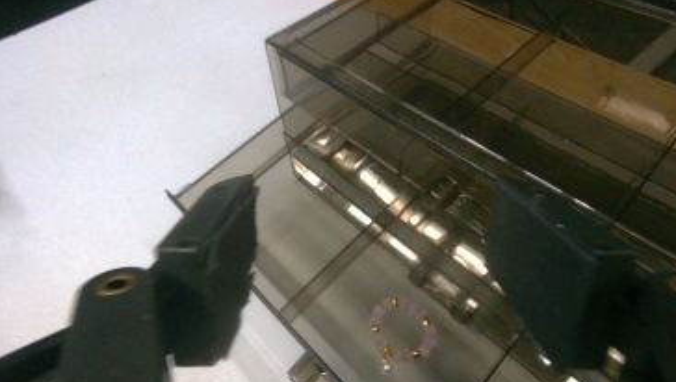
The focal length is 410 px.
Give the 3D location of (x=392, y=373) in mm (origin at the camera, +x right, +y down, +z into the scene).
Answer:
(26, 87, 193)

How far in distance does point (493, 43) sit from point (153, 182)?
23.3 cm

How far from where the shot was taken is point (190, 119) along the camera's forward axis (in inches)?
11.95

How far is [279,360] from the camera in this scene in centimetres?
19.8

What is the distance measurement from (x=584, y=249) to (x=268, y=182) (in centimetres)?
21.5

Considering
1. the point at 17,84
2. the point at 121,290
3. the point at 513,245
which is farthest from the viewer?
the point at 17,84

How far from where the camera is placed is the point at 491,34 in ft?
0.77

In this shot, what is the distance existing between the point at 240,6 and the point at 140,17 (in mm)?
101

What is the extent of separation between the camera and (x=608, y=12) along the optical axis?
191mm

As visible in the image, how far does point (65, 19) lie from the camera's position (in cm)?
40.1

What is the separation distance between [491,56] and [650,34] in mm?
77

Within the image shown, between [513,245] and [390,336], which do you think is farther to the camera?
[390,336]

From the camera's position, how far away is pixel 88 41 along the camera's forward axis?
37.3cm

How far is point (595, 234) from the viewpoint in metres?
0.07

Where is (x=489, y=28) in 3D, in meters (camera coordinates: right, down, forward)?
(0.089, -0.095, 0.235)

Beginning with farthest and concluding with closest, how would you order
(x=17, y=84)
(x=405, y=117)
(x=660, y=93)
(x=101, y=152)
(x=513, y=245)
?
1. (x=17, y=84)
2. (x=101, y=152)
3. (x=660, y=93)
4. (x=405, y=117)
5. (x=513, y=245)

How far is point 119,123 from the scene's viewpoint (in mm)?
305

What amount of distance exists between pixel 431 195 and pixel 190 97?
0.24 metres

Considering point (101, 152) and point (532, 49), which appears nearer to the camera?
point (532, 49)

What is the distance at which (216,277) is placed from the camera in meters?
0.07

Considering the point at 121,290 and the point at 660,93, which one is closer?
the point at 121,290

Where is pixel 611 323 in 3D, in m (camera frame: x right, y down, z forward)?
(0.046, 0.022, 0.069)

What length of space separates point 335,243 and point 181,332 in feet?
0.56
